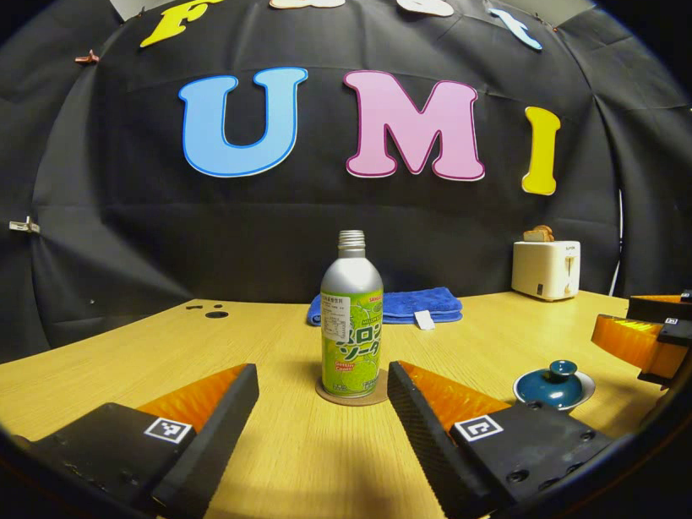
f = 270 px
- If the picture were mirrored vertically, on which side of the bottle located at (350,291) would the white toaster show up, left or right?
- right
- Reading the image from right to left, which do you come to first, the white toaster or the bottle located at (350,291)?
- the white toaster
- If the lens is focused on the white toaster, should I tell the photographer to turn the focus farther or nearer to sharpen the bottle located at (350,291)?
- nearer
